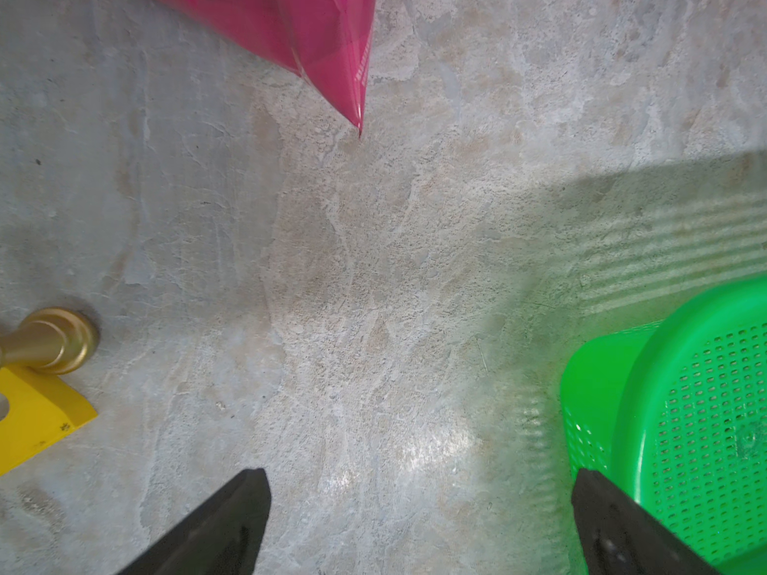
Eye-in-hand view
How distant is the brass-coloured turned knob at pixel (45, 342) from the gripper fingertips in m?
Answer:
Roughly 0.180 meters.
